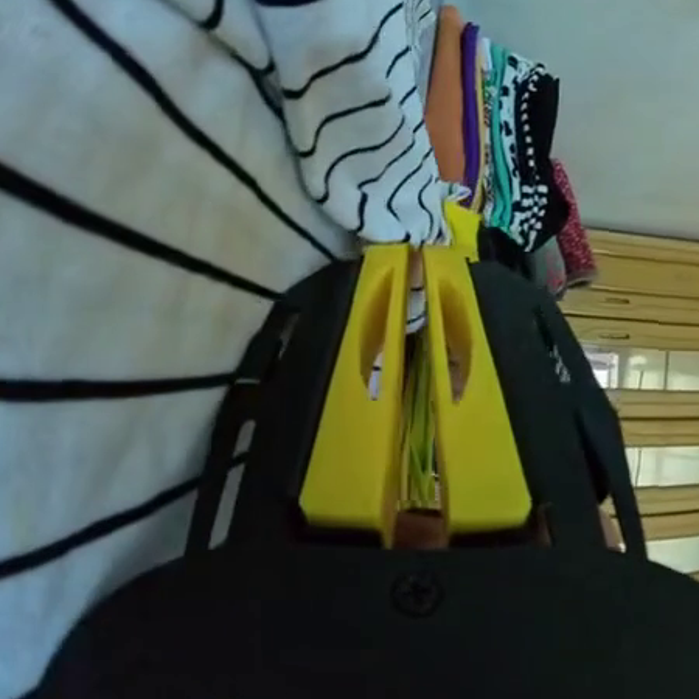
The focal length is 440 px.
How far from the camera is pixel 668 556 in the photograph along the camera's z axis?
1637 mm

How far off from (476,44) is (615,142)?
83.4 centimetres

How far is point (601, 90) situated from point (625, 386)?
4.412 ft

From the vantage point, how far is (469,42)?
0.68 metres

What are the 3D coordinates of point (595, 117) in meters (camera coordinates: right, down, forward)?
(0.759, -0.704, 1.078)

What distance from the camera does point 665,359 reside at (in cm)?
172.2

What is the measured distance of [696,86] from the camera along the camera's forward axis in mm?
808

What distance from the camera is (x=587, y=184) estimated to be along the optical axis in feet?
4.88

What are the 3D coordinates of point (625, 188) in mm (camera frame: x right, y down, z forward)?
(1119, -625, 1456)

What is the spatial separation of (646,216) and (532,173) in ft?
4.69

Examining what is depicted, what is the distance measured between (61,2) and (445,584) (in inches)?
4.08

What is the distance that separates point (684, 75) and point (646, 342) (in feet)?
4.16

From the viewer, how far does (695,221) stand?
1563 mm

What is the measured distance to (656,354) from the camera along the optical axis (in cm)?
173.6

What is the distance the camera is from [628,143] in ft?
3.82

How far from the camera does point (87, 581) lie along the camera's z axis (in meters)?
0.08

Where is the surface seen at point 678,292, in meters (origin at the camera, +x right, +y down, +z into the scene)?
(1.556, -0.213, 1.691)

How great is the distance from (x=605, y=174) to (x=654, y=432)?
120.7 cm
